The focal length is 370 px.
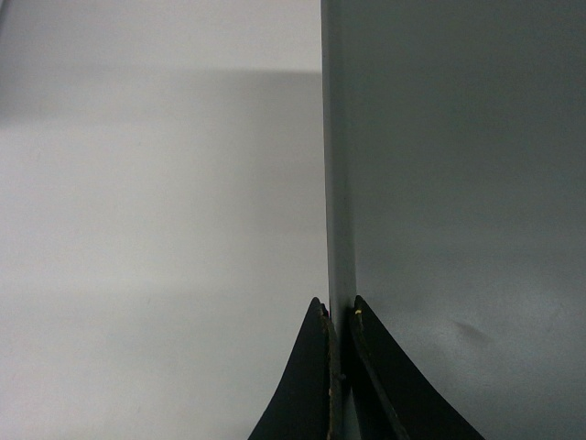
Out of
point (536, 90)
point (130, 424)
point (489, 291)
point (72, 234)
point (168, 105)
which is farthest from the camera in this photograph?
point (168, 105)

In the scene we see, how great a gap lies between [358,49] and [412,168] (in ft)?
0.188

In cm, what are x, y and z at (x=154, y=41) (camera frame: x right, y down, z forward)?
(-12.0, -15.3, 30.4)

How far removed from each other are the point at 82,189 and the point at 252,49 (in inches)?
6.71

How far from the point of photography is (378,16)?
147mm

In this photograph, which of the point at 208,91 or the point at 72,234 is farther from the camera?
the point at 208,91

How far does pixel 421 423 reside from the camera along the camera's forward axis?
6.2 cm

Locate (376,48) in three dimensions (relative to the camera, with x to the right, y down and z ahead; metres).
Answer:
(0.029, -0.068, 0.141)

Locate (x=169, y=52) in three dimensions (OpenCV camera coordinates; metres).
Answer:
(-0.106, -0.142, 0.300)

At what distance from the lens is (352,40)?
0.481 feet

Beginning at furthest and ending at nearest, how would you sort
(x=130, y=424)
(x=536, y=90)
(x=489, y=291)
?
1. (x=130, y=424)
2. (x=536, y=90)
3. (x=489, y=291)

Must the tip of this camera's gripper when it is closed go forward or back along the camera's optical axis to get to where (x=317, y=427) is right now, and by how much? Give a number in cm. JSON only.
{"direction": "back", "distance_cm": 4.0}

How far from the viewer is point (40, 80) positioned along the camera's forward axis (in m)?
0.283

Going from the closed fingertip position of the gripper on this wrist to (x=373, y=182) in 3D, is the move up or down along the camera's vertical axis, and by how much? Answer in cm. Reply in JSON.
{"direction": "up", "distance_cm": 3.8}

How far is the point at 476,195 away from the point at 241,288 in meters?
0.153

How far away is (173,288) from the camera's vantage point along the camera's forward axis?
0.229 meters

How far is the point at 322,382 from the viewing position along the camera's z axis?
6.9 centimetres

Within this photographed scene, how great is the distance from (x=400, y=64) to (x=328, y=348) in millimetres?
107

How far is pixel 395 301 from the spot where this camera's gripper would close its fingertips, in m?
0.023

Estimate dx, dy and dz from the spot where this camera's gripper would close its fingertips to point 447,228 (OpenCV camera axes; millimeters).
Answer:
(34, -22, 9)

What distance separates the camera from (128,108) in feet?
0.909

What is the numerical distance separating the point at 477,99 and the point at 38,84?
307 millimetres

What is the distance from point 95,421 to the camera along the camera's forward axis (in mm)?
199

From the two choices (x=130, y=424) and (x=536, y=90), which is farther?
(x=130, y=424)

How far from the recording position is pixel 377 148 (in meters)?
0.126

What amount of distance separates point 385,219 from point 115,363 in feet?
0.598

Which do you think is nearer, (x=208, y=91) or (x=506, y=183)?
(x=506, y=183)
